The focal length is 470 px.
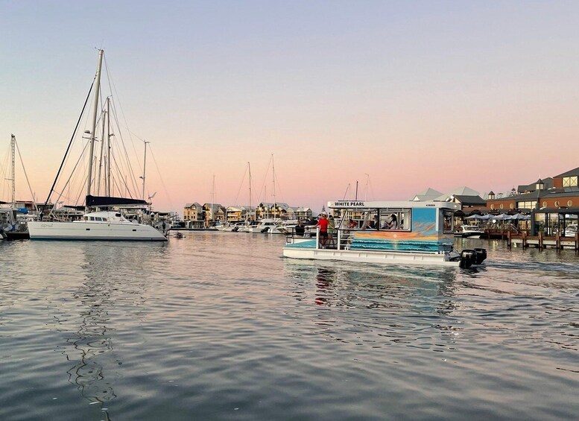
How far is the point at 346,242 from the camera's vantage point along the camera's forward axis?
30.4 metres

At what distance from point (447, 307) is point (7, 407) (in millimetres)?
12387

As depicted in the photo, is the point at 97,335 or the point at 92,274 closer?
the point at 97,335

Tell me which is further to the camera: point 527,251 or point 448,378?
point 527,251

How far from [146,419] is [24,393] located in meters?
2.19

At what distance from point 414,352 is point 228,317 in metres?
5.54

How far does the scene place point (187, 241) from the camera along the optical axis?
68.4 metres

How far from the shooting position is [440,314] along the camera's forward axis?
13.7 m

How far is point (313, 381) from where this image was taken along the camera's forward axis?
7660 mm

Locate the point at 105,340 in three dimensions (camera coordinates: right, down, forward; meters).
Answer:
(-3.97, 2.81, 10.11)

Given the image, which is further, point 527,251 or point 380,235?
point 527,251

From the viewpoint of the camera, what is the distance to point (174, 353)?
9.18m

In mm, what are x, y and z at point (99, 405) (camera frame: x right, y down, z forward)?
(-2638, 2710, 6508)

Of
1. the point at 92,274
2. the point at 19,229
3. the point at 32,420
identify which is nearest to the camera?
the point at 32,420

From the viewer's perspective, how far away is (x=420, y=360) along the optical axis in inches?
351

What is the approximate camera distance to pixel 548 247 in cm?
5684

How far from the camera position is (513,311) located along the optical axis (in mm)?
14375

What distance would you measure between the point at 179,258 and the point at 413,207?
17.7 m

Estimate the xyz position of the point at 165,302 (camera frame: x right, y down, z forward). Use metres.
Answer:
(-4.08, 3.02, 15.45)

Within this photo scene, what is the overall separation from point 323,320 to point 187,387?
599 cm

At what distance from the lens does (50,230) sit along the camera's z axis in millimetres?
54281

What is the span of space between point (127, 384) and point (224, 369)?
166 cm

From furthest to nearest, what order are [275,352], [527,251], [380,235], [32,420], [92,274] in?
[527,251] → [380,235] → [92,274] → [275,352] → [32,420]
